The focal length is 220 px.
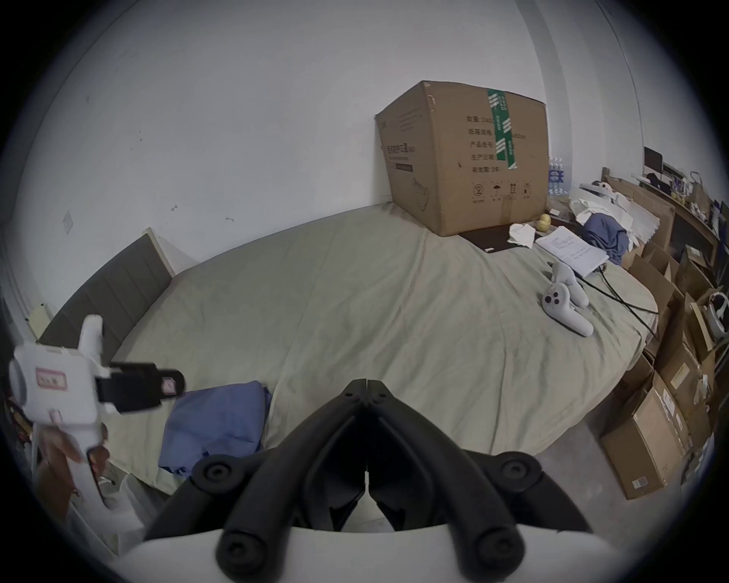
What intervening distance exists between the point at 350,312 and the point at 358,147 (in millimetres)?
959

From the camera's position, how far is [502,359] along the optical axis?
285 mm

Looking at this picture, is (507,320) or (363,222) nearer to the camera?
(507,320)

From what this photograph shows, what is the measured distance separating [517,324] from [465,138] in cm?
53.1

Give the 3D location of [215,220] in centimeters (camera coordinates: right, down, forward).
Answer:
(-85.5, -41.4, 101.6)

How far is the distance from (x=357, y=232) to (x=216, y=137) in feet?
3.111

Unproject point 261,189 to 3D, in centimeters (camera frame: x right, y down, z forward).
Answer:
(-54.8, -55.0, 99.4)

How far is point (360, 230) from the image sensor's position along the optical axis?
82.4 cm

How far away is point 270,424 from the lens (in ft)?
0.884

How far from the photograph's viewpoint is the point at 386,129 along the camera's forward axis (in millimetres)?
808

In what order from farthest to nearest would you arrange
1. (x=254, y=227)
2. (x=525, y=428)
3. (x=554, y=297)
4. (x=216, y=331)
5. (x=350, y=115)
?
1. (x=254, y=227)
2. (x=350, y=115)
3. (x=216, y=331)
4. (x=554, y=297)
5. (x=525, y=428)

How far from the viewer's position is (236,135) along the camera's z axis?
794 millimetres

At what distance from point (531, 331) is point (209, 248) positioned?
1.510m

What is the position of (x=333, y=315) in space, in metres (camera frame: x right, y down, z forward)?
(-0.063, 0.050, 0.446)

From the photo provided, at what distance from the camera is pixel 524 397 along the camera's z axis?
225 millimetres

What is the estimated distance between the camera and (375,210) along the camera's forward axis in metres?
1.020

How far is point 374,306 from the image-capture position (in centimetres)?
44.6

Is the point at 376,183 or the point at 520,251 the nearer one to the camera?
the point at 520,251

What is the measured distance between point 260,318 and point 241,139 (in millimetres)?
986

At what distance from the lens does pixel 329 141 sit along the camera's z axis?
36.52 inches

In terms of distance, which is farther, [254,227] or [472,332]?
[254,227]

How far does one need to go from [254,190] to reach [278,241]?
1.171 feet

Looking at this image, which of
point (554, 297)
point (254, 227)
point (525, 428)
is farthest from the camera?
point (254, 227)
